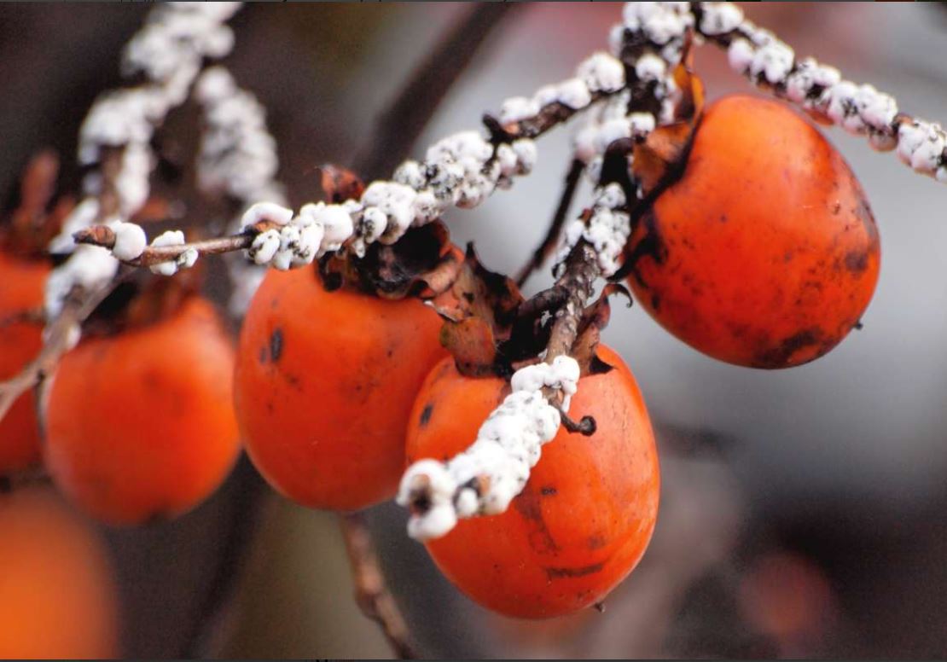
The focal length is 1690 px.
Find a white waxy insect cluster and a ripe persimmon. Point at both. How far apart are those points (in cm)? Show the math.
White waxy insect cluster: pixel (392, 202), depth: about 27.2 cm
Ripe persimmon: pixel (757, 241), depth: about 28.9 cm
Offset in the image plane: about 6.2 cm
Depth offset = 28.9 - 27.2 = 1.7 cm
Distance = sqrt(offset in the image plane^2 + depth offset^2) = sqrt(6.2^2 + 1.7^2) = 6.4 cm
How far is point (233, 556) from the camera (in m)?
0.418
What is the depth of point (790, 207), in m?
0.290
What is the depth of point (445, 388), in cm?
27.4
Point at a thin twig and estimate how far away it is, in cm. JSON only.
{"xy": [168, 252], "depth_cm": 22.7}
